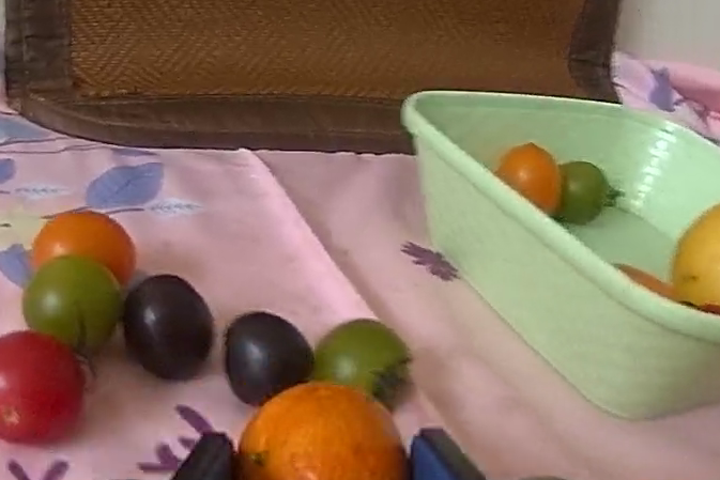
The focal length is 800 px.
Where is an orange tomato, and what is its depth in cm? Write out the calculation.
Location: (97, 236)
Opposite edges: (37, 232), (136, 256)
Size in pixels = √((136 - 37)² + (256 - 232)²) = 102 px
True size ≈ 3.2 cm
Distance from the camera = focal length × true size / size in pixels = 800 × 3.2 / 102 = 25.1 cm
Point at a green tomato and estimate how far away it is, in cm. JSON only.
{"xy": [74, 298], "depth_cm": 21.0}
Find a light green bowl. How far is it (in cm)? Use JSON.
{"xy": [638, 352], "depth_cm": 22.6}
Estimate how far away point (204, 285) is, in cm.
26.7
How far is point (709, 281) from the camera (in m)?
0.275
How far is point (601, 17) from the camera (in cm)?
50.6
